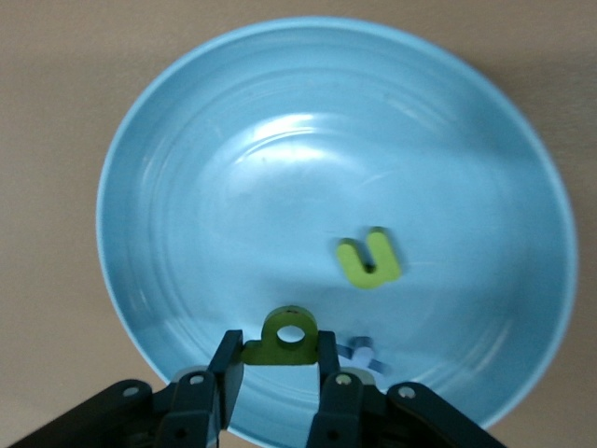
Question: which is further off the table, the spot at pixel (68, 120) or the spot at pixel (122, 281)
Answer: The spot at pixel (122, 281).

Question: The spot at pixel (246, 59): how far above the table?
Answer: Approximately 19 mm.

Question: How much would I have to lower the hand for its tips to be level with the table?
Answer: Approximately 31 mm.

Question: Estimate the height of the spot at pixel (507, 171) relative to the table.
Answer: Approximately 18 mm.

